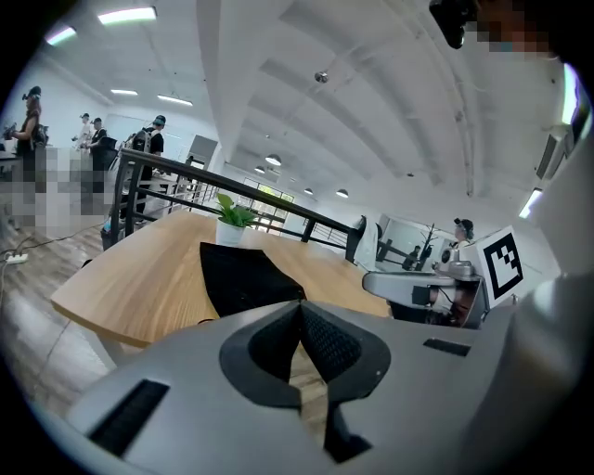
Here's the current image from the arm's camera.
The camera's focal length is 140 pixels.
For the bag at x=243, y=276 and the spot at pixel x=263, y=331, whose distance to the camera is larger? bag at x=243, y=276
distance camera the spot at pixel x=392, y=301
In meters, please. 0.128
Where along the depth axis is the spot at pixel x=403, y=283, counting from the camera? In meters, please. 0.123
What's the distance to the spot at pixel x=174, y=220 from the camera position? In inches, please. 19.8
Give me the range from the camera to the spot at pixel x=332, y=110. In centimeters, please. 283.6
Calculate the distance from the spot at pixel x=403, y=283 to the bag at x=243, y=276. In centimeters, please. 35.2
